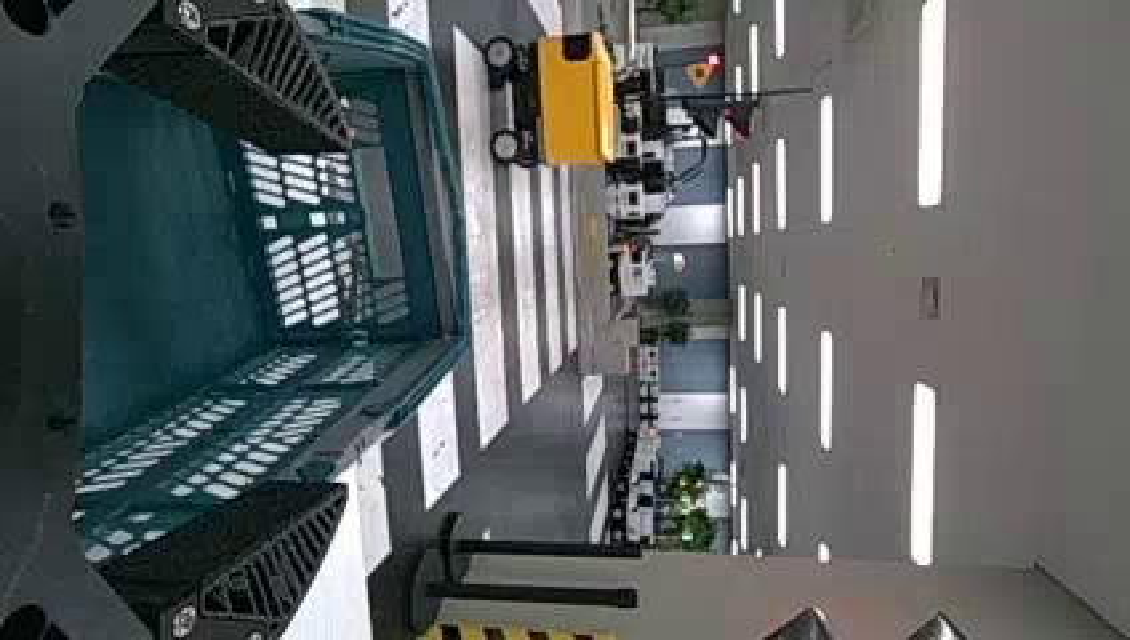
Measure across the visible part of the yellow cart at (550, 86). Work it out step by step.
True size: about 70.1 cm
Opposite edges: (548, 38), (555, 163)
Size in the image = sqrt((555 - 548)^2 + (163 - 38)^2) = 125 px
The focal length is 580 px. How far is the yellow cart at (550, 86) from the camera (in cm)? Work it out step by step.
Depth = focal length * true size / size in the image = 580 * 70.1 / 125 = 325.3 cm
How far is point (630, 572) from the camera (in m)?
2.812
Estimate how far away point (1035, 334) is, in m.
2.626
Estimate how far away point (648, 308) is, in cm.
1379.9
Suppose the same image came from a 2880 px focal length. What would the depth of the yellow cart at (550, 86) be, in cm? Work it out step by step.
Depth = focal length * true size / size in the image = 2880 * 70.1 / 125 = 1615.1 cm
